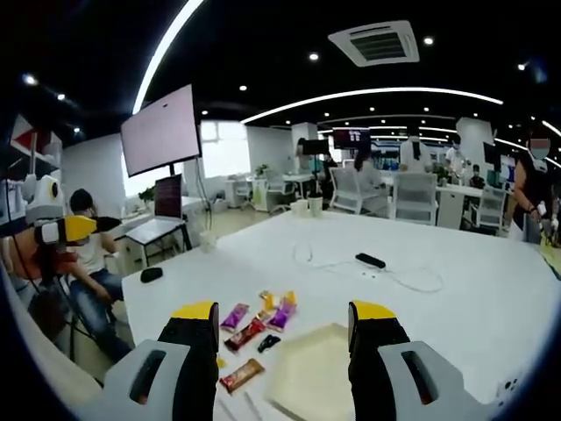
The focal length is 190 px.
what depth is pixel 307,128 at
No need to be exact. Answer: about 5.67 m
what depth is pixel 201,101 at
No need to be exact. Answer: about 3.32 m
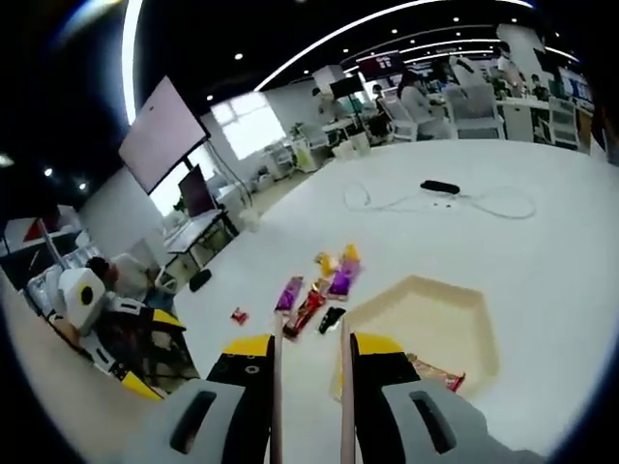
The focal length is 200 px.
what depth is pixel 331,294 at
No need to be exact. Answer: about 0.34 m
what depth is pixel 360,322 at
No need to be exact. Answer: about 0.30 m
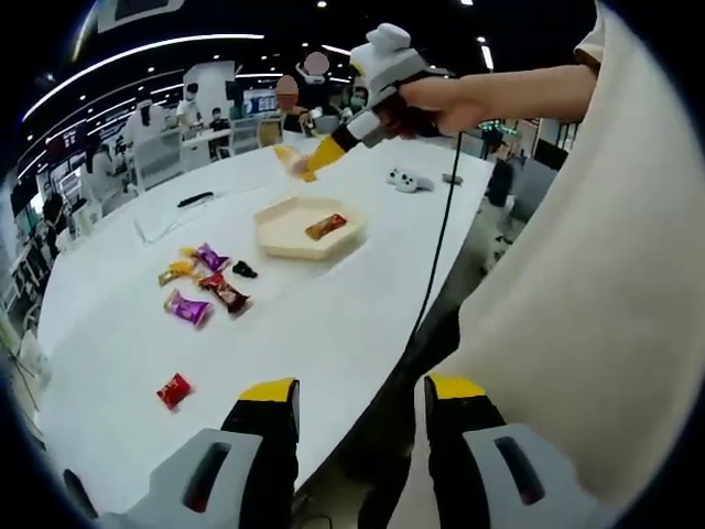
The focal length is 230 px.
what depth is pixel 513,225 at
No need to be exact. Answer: about 1.31 m
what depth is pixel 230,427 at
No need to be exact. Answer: about 0.06 m
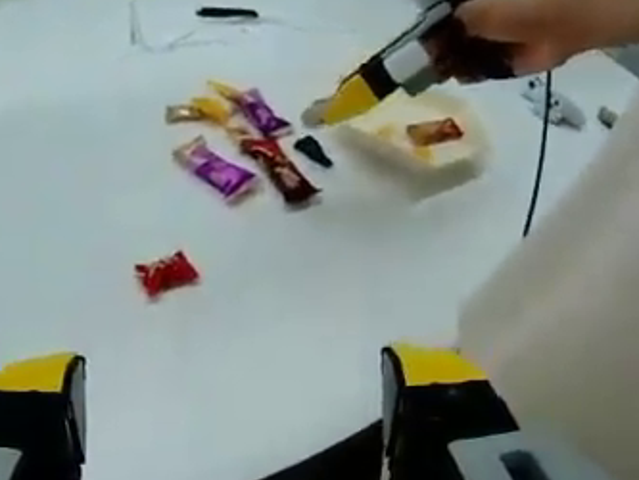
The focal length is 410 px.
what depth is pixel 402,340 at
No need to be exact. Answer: about 0.27 m
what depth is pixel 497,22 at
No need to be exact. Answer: about 0.22 m
